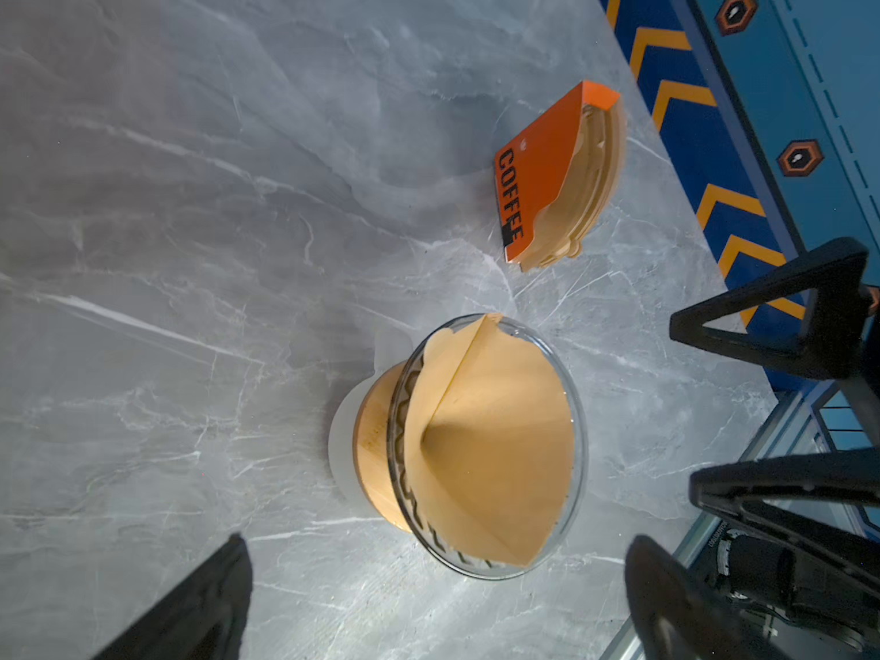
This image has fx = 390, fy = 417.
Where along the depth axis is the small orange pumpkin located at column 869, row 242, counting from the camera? no small orange pumpkin in this image
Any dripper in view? yes
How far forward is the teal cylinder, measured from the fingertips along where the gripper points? no teal cylinder in view
